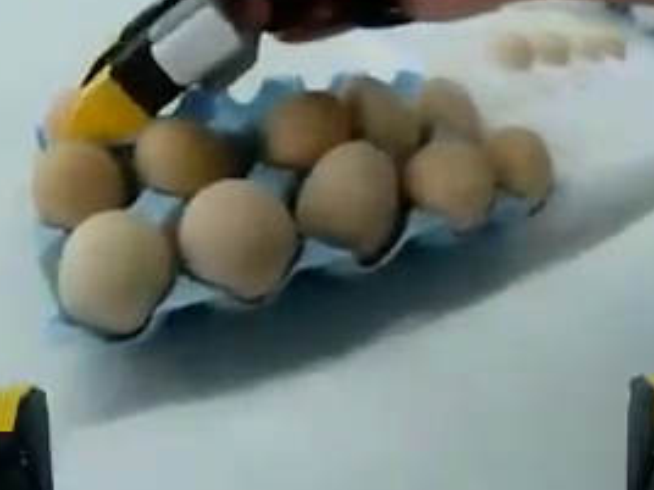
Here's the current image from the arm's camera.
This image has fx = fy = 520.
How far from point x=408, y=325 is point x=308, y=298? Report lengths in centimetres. 4.3 centimetres.
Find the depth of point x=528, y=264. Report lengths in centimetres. 24.5 centimetres.
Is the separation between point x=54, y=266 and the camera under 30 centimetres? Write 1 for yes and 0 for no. 1
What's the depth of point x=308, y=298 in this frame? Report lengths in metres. 0.218 metres.
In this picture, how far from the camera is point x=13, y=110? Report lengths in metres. 0.297 metres.
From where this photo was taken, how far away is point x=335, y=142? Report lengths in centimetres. 22.3 centimetres.
